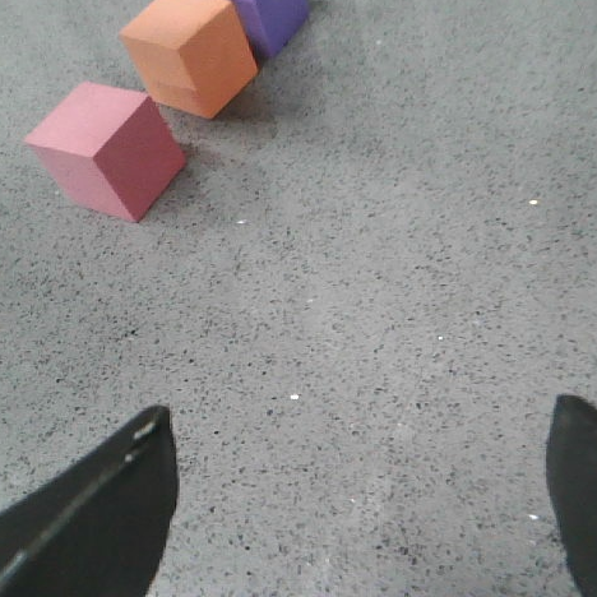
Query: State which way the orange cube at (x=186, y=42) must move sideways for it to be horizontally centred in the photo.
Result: right
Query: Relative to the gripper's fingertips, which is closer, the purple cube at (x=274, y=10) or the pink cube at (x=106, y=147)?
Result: the pink cube
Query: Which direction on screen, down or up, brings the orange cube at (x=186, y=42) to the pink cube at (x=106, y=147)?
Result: down
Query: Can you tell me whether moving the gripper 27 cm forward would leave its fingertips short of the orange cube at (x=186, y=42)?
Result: yes
